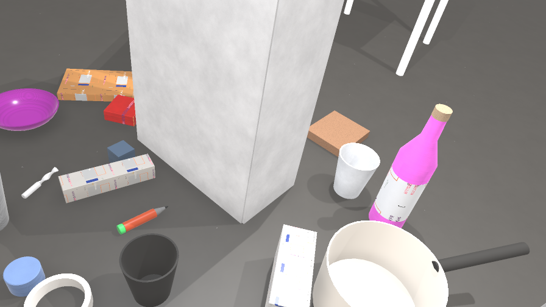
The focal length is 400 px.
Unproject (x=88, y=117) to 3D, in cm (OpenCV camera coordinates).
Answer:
(-46.0, -8.9, 98.5)

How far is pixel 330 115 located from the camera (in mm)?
1119

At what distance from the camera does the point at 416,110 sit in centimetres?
126.2

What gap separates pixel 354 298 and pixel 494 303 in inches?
11.16

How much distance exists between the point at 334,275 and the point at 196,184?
34.4 centimetres

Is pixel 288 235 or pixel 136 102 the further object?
pixel 136 102

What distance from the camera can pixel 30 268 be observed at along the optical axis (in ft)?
2.070

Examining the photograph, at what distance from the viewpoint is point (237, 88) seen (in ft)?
2.098

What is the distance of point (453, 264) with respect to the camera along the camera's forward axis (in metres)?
0.669

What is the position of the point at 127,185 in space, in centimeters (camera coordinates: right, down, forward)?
(-30.7, 6.8, 83.8)

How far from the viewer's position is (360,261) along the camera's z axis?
2.567ft

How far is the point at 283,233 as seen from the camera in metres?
0.681

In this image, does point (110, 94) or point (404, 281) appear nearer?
point (404, 281)

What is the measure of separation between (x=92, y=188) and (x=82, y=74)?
1.451 feet

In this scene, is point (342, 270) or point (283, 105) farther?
point (342, 270)

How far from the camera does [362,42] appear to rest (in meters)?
1.601

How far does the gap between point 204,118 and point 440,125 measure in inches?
16.63
